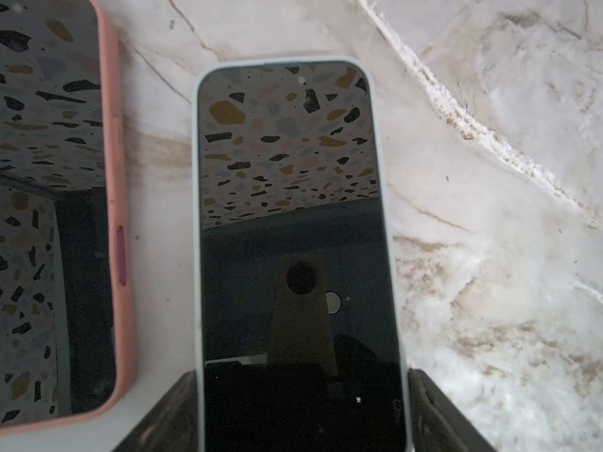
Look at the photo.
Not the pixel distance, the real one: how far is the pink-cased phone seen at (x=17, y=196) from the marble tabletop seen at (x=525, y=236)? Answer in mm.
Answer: roughly 218 mm
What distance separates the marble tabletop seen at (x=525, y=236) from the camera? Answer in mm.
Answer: roughly 131 mm
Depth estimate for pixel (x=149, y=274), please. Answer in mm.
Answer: roughly 108 mm
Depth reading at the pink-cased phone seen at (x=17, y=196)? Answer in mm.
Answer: roughly 97 mm
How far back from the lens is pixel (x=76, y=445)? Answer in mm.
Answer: roughly 98 mm
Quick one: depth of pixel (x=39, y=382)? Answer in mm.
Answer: roughly 91 mm
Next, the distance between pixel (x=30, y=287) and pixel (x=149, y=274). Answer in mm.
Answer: roughly 37 mm
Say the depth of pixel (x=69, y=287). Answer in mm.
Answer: roughly 96 mm
